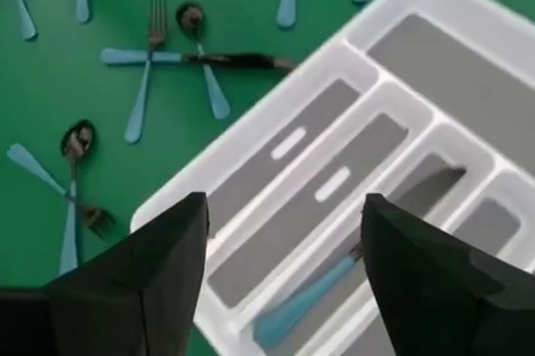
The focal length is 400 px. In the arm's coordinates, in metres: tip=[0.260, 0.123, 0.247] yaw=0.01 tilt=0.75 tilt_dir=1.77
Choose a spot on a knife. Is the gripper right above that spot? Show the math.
Knife: at (312, 288)
Where the gripper would land: (309, 264)
Offset right in the picture ~ 0.002 m
Offset up in the picture ~ -0.019 m
Picture right, in the arm's axes = (cos(yaw), sin(yaw)) = (cos(0.01), sin(0.01)) = (1.000, 0.010)
Picture up, in the arm's axes = (-sin(yaw), cos(yaw)) = (-0.010, 1.000)
Move = offset right * picture right + offset up * picture up = 0.002 * (1.000, 0.010) + (-0.019) * (-0.010, 1.000) = (0.002, -0.019) m
New position = tip + move = (0.260, 0.123) + (0.002, -0.019) = (0.262, 0.104) m
Distance to move = sqrt(0.002**2 + (-0.019)**2) = 0.019 m
Lined up (within 0.02 m)? 0.019 < 0.02, so yes
